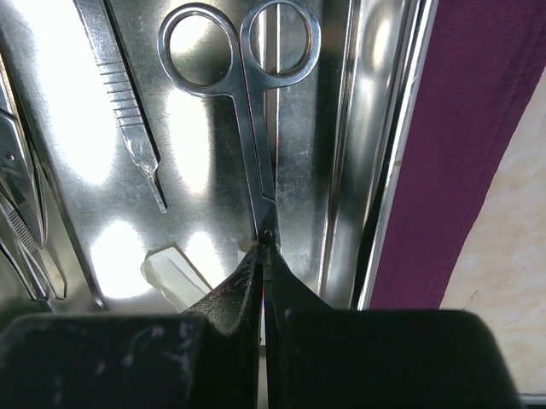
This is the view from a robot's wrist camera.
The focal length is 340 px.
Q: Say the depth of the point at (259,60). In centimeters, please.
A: about 11.4 cm
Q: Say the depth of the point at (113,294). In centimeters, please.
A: about 17.0 cm
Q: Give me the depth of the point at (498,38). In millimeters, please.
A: about 113 mm
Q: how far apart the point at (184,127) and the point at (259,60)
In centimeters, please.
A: about 3.7 cm
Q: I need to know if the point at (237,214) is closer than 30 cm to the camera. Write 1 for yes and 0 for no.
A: 1
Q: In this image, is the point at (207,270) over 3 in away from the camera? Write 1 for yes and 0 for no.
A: 1
